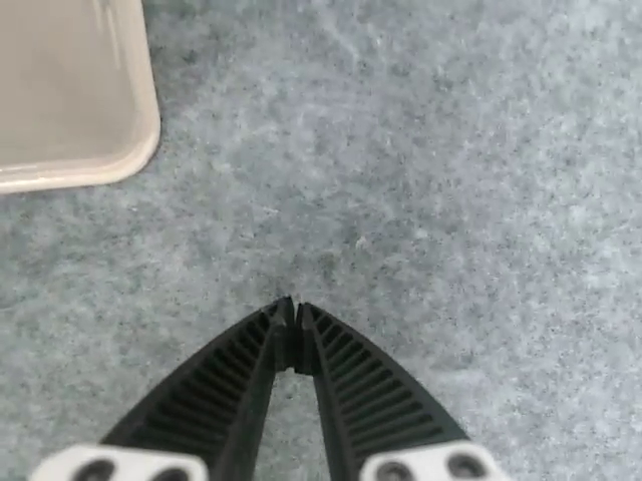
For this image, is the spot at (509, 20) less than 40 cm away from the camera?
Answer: yes
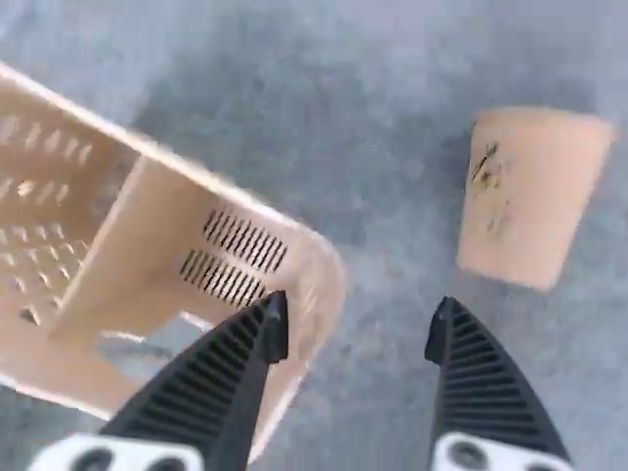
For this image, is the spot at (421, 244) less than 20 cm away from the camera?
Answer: no
